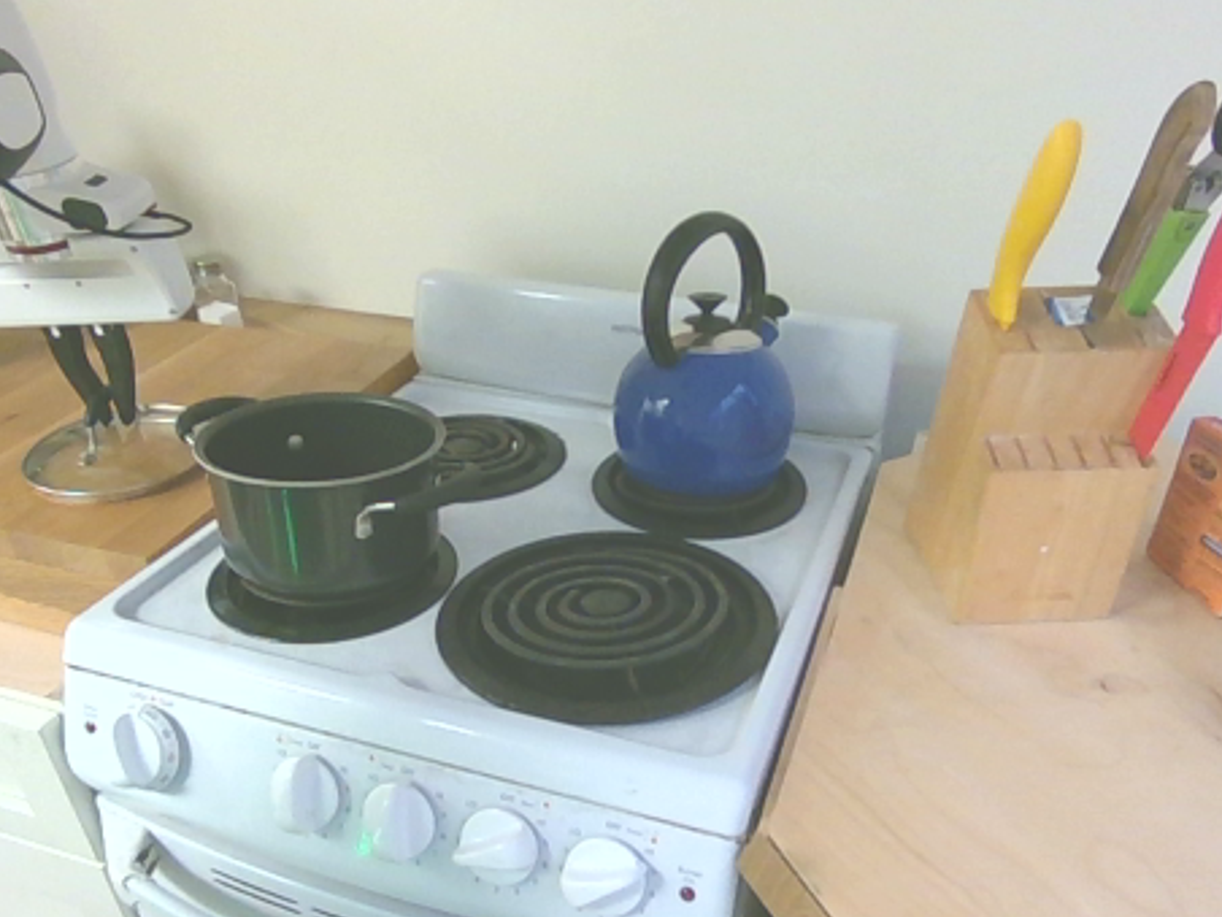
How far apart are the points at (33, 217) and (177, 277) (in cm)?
10.4
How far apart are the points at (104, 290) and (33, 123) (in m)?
0.141
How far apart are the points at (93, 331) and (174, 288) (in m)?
0.091
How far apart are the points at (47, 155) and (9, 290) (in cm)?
12.6
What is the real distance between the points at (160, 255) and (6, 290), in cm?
13.9
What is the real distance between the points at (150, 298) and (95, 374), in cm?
11.8
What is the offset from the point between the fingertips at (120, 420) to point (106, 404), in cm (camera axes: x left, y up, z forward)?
1.0, 1.4, -0.4
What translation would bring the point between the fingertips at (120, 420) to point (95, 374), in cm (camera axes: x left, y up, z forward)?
1.2, 3.7, -1.9
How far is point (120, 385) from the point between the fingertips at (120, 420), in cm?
4.5
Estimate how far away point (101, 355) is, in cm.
88.0
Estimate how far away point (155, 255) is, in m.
0.812
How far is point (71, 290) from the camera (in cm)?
83.8
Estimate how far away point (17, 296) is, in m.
0.846
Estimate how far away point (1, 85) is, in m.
0.689
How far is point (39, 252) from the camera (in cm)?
80.8
